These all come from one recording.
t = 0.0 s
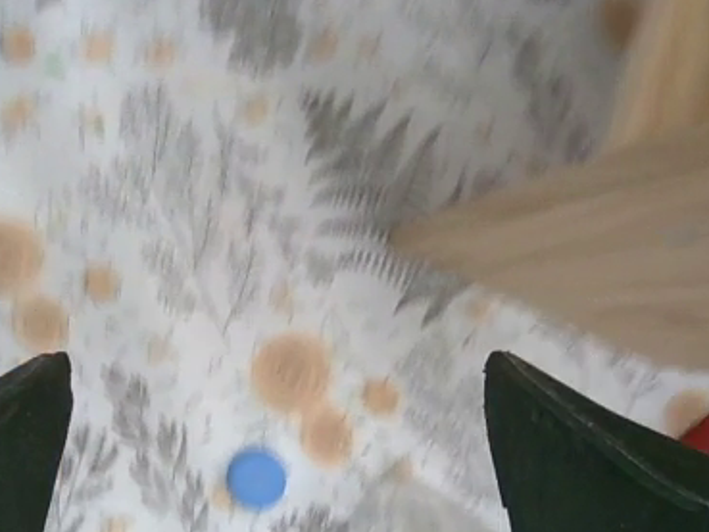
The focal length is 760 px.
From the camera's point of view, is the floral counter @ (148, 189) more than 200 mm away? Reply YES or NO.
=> YES.
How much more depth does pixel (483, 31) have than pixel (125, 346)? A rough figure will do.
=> 73 mm.
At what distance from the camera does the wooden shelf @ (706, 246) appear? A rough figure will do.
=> 261 mm.
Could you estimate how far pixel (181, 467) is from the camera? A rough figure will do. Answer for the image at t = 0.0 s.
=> 411 mm.
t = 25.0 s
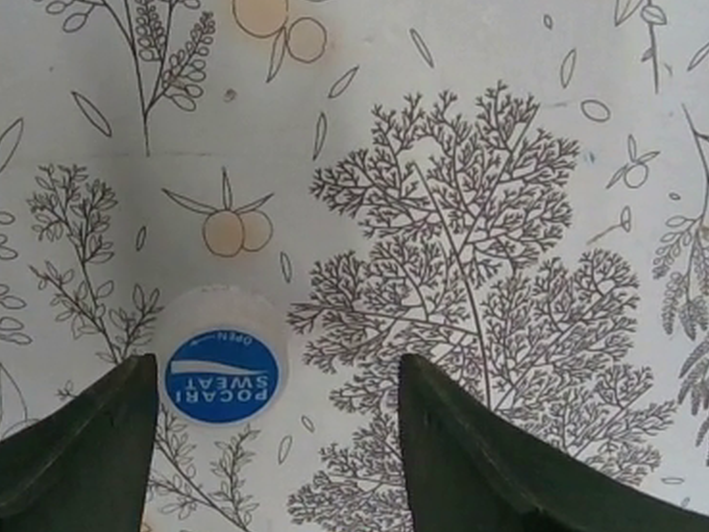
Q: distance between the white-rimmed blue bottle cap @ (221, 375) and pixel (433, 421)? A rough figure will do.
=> 63 mm.
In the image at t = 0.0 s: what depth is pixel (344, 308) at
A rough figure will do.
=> 443 mm.
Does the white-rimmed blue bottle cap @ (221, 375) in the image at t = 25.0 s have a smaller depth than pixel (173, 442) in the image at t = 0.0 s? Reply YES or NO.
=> YES.
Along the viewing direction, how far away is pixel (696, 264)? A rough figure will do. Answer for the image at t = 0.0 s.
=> 280 mm.
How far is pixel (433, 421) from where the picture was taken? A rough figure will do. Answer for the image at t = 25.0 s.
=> 111 mm.
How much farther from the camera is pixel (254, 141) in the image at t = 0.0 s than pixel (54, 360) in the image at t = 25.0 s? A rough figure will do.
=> 268 mm.
